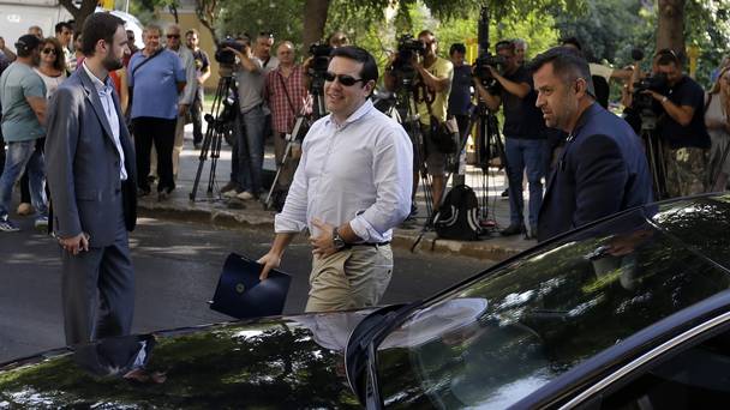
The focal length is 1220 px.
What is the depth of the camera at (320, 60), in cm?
1123.4
